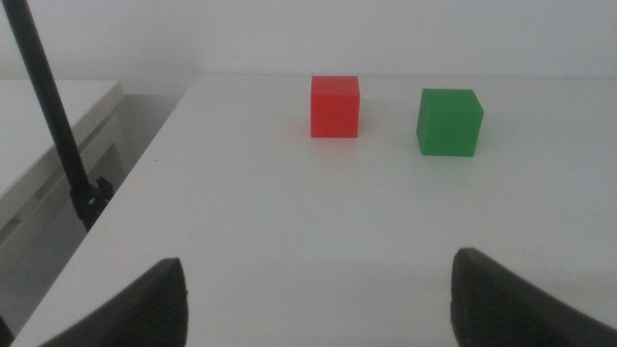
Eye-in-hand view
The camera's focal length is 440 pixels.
The lateral offset of the green cube at (450, 121) from the gripper fingertips is 13.1 centimeters to the right.
The gap between the jaw tips and the thin black pole is about 40.8 centimeters.
Measured from the fingertips, the red cube at (335, 106) is 34.9 centimeters away.
Projected onto the approach axis, the distance from the fingertips to the green cube at (450, 121) comes to 30.2 centimeters.
